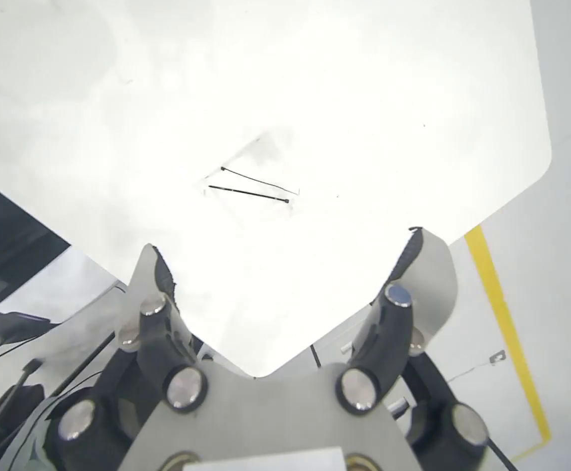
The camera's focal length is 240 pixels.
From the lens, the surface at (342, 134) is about 27 cm away.
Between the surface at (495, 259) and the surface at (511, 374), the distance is 117 cm.
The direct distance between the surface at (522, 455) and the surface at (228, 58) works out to 412 cm.
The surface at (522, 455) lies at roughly 239 cm from the camera.
